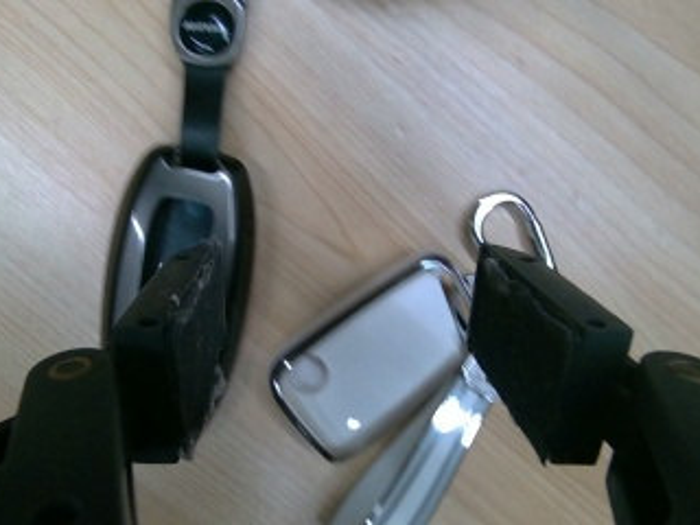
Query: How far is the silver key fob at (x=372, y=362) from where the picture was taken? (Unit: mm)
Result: Depth: 146 mm.
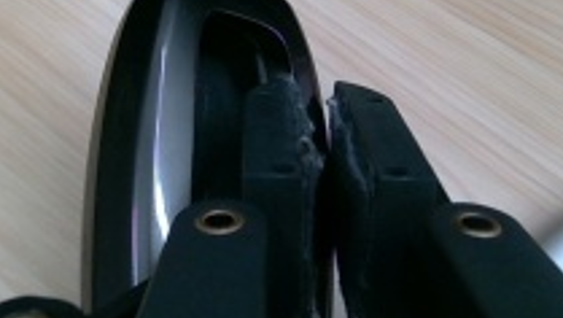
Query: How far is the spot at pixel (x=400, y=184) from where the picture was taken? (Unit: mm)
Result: Depth: 74 mm.
